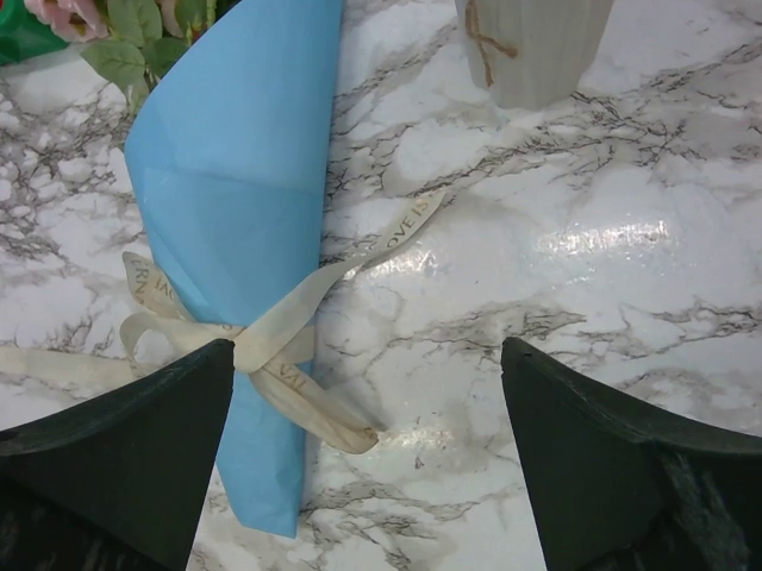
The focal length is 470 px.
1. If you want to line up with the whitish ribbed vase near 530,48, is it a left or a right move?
Right, that's it.
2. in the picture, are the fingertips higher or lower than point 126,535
The fingertips are higher in the picture.
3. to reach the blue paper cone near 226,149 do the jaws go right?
no
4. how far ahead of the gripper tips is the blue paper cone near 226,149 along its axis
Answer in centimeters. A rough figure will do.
17 centimeters more.
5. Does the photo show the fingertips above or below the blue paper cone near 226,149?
In the photo, the fingertips are below the blue paper cone near 226,149.
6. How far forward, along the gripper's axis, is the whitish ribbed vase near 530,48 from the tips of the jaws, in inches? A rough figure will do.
6 inches.
